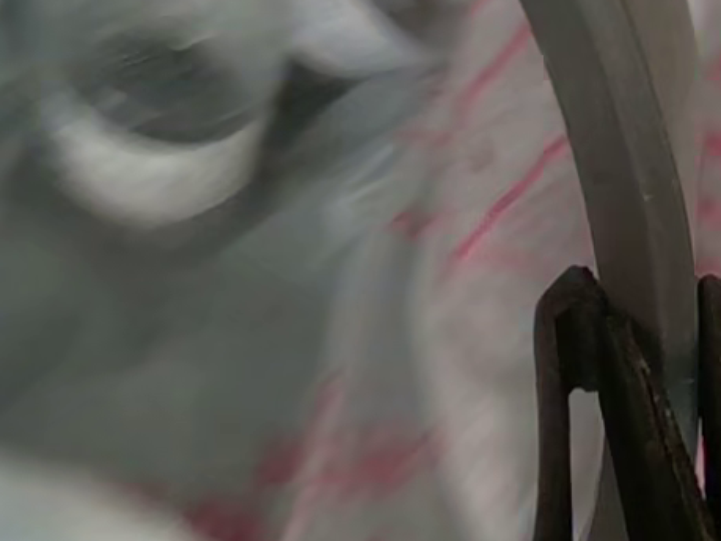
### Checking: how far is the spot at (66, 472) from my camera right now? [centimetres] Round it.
Looks like 25 cm.

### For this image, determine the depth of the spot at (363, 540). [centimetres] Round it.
The depth is 23 cm.

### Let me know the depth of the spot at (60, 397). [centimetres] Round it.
Roughly 26 cm from the viewpoint.

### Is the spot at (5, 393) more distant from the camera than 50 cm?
no

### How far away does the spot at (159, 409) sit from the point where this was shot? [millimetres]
I'd say 262 mm.

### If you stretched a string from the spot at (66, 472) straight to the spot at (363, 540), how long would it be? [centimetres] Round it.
I get 7 cm.

